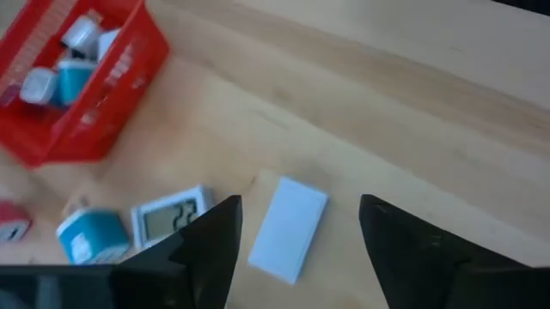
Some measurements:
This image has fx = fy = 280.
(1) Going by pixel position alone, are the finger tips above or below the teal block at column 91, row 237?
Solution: above
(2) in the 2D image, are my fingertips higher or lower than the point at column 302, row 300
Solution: higher
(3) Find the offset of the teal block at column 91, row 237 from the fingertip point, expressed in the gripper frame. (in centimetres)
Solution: 14.5 left, 6.7 down, 7.0 forward
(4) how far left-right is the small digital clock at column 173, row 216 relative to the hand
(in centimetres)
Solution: 8.9 left
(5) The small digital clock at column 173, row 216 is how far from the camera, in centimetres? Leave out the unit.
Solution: 20.8
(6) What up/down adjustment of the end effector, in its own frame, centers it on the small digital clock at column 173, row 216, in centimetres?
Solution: 5.8 down
